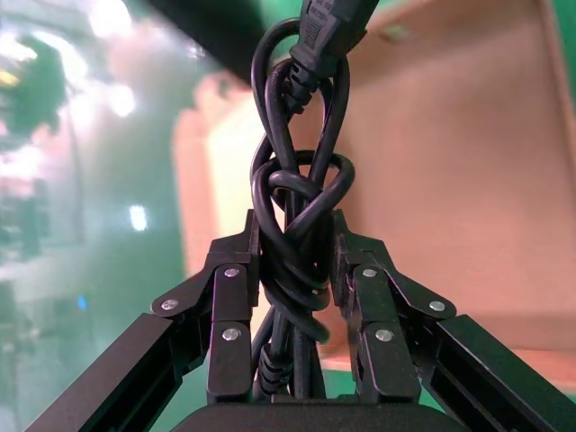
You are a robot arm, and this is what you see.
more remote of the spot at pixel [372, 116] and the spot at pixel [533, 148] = The spot at pixel [372, 116].
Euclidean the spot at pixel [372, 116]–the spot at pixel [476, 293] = 0.151m.
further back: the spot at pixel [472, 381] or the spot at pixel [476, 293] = The spot at pixel [476, 293].
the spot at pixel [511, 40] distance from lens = 0.252m.
